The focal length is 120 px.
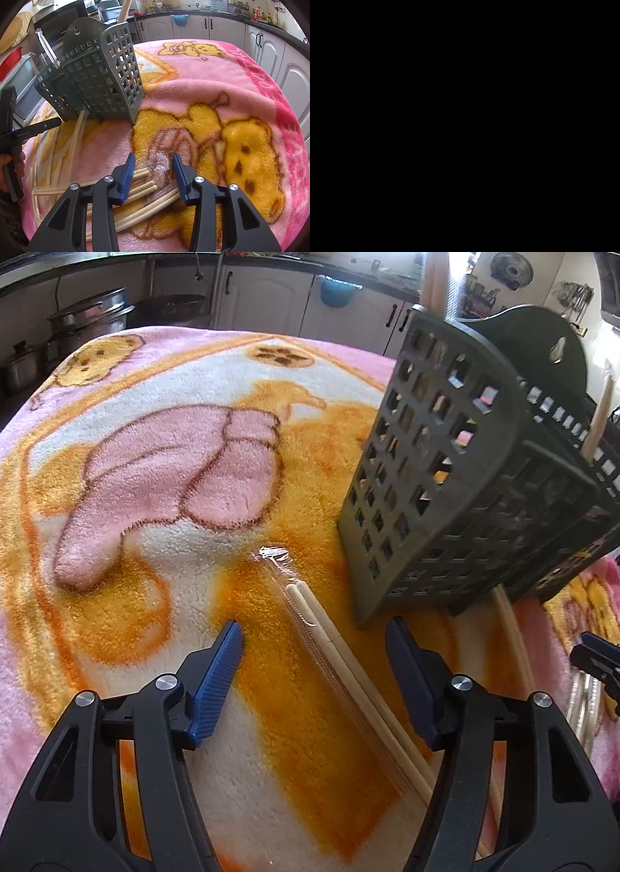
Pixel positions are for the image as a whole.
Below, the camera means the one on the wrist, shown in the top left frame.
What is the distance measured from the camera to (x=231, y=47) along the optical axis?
0.303 meters

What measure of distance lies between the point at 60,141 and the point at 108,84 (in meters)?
0.158

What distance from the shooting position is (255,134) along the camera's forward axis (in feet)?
0.369

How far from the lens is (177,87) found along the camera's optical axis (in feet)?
0.575

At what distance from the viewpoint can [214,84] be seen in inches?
6.29

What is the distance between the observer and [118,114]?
157mm

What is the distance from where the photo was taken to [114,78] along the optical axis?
108mm

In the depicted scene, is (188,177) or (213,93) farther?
(213,93)

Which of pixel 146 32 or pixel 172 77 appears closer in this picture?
pixel 172 77

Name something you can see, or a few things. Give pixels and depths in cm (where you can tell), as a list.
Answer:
- dark green slotted utensil basket (97, 81): 11.1 cm
- microwave (58, 25)

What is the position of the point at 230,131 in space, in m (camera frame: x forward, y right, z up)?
(0.125, 0.095, -0.005)

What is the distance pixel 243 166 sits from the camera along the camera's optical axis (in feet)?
0.319

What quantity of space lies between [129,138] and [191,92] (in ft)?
0.364

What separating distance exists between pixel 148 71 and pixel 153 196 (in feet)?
0.776

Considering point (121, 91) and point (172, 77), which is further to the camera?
point (172, 77)

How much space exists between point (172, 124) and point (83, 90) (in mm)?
123

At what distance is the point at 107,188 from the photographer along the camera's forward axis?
2.66 inches

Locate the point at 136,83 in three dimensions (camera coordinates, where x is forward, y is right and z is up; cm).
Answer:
(15.8, -2.5, 6.2)
